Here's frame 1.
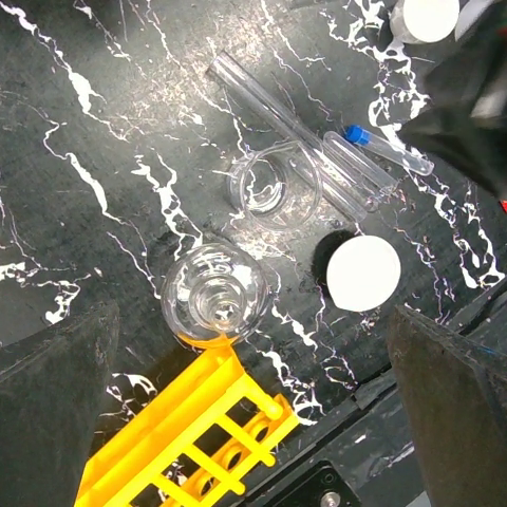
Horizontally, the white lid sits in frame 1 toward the right.
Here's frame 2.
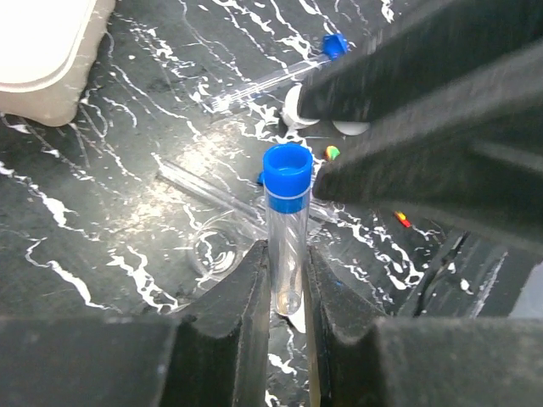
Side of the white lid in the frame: left.
